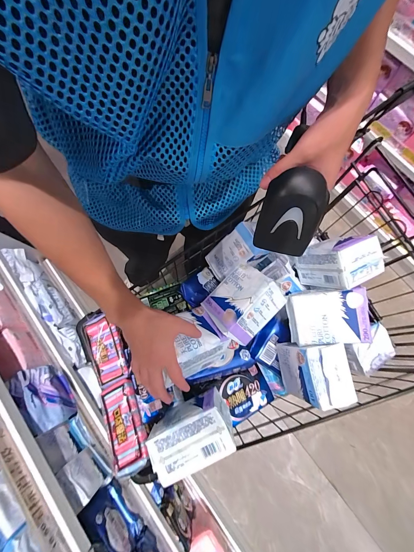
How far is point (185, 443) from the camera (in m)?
0.374
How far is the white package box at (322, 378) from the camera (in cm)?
45.3
